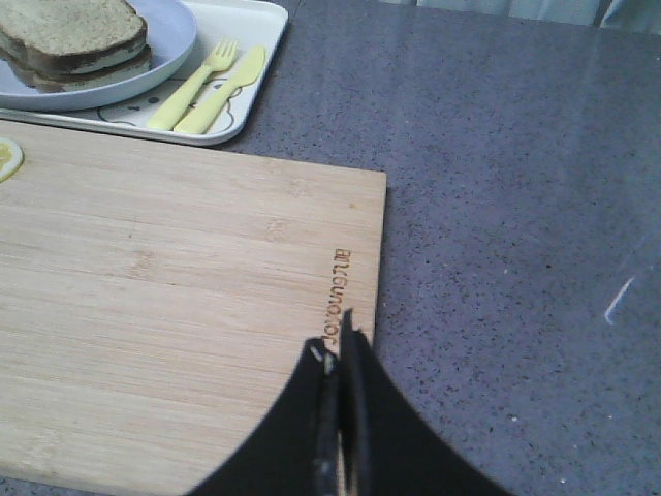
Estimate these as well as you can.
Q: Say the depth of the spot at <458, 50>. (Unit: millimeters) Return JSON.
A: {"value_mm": 572}
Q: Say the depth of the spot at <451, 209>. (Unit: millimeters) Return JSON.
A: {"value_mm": 387}
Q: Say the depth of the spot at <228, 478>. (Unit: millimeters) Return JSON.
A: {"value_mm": 65}
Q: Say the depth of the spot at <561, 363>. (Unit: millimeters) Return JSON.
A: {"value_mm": 300}
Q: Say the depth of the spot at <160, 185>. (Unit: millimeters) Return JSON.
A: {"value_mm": 357}
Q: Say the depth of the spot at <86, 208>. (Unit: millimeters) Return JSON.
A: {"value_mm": 337}
